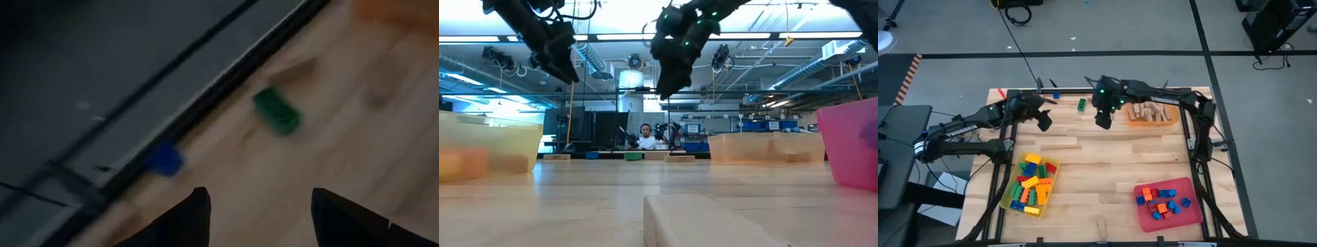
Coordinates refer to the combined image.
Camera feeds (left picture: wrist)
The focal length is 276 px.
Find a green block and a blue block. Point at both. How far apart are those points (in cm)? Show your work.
Green block: at (276, 110), depth: about 33.7 cm
Blue block: at (165, 159), depth: about 32.9 cm
Difference in the image plane: about 14.6 cm
Depth difference = 33.7 - 32.9 = 0.8 cm
Straight-line distance = sqrt(difference in the image plane^2 + depth difference^2) = sqrt(14.6^2 + 0.8^2) = 14.6 cm
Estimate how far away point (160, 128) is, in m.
0.36
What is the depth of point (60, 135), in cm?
153.1
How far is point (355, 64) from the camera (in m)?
0.38
